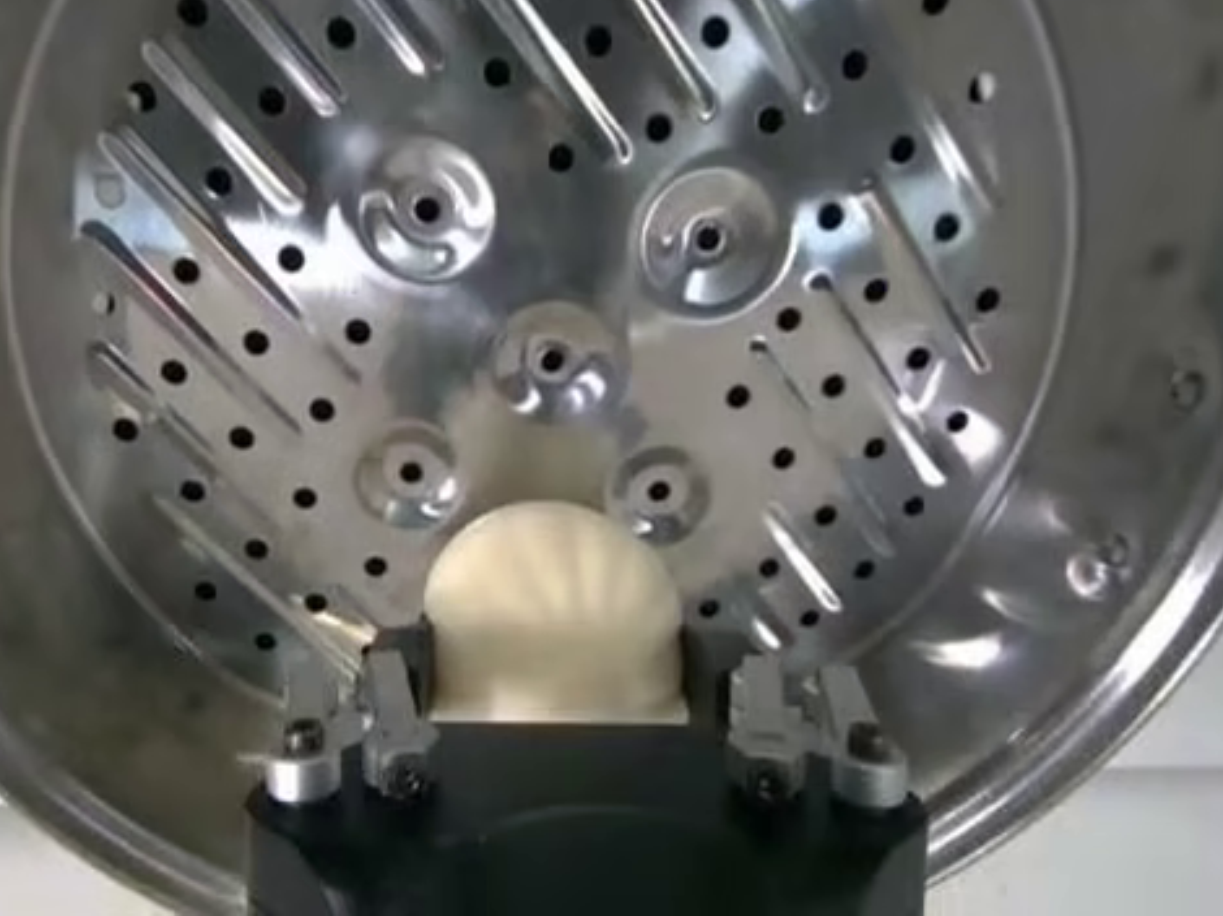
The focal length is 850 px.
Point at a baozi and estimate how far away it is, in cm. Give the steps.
Position in the image: (552, 610)
Endpoints: (428, 611), (680, 611)
Span in pixels = 680 - 428 = 252 px
True span ~ 6.6 cm
Distance = focal length * true span / span in pixels = 850 * 6.6 / 252 = 22.3 cm
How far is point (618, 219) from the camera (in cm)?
21.7
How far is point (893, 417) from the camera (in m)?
0.242
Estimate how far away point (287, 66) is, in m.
0.198
